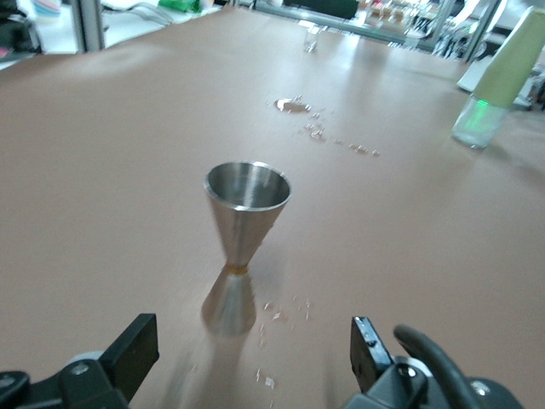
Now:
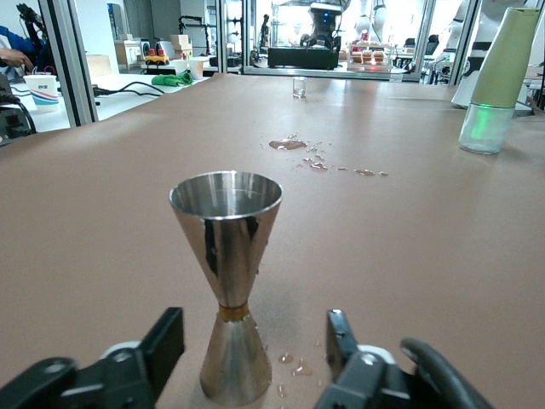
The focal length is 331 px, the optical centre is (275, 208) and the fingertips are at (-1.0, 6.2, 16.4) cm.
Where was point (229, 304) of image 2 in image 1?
[235, 264]
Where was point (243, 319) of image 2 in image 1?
[242, 276]
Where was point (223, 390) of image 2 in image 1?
[218, 323]
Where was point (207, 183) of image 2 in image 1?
[233, 170]
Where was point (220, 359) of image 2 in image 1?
[219, 301]
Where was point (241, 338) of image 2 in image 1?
[238, 289]
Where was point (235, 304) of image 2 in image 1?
[239, 265]
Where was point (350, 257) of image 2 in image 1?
[332, 230]
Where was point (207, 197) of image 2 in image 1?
[231, 180]
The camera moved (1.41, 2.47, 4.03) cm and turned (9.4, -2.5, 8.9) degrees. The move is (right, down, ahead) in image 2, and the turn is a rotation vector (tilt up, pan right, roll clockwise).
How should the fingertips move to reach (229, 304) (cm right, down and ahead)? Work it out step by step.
Same point in image 1: (235, 264)
Lens distortion: small
With the camera's turn undone = (235, 264) rotated by (-9.4, 2.5, -8.9) degrees = (262, 326)
Parallax in x = 262 - 229 = 33 px
Pixels from centre = 262 - 275 = -13 px
Depth = (focal length * move right - pixels from centre * move ahead) / parallax = (331 * 1.41 - (-13) * 4.03) / 33 = (466.71 - (-52.39)) / 33 = 519.1 / 33 = 15.7 cm
Right of the camera = (x - centre x) * depth / focal length = (229 - 275) * 15.7 / 331 = -2.2 cm
Down from the camera = (y - centre y) * depth / focal length = (304 - 208) * 15.7 / 331 = 4.6 cm
Offset = (right, down, depth) - fingertips = (-2.2, 4.6, 15.7) - (-1.0, 6.2, 16.4) = (-1.2, -1.6, -0.7) cm
Between the fingers? maybe
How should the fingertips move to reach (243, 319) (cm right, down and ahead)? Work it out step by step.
Same point in image 1: (242, 276)
Lens distortion: small
With the camera's turn undone = (242, 276) rotated by (-9.4, 2.5, -8.9) degrees = (271, 338)
Parallax in x = 271 - 243 = 28 px
Pixels from centre = 271 - 275 = -4 px
Depth = (focal length * move right - pixels from centre * move ahead) / parallax = (331 * 1.41 - (-4) * 4.03) / 28 = (466.71 - (-16.12)) / 28 = 482.83 / 28 = 17.2 cm
Right of the camera = (x - centre x) * depth / focal length = (243 - 275) * 17.2 / 331 = -1.7 cm
Down from the camera = (y - centre y) * depth / focal length = (319 - 208) * 17.2 / 331 = 5.8 cm
Offset = (right, down, depth) - fingertips = (-1.7, 5.8, 17.2) - (-1.0, 6.2, 16.4) = (-0.7, -0.4, 0.8) cm
Between the fingers? maybe
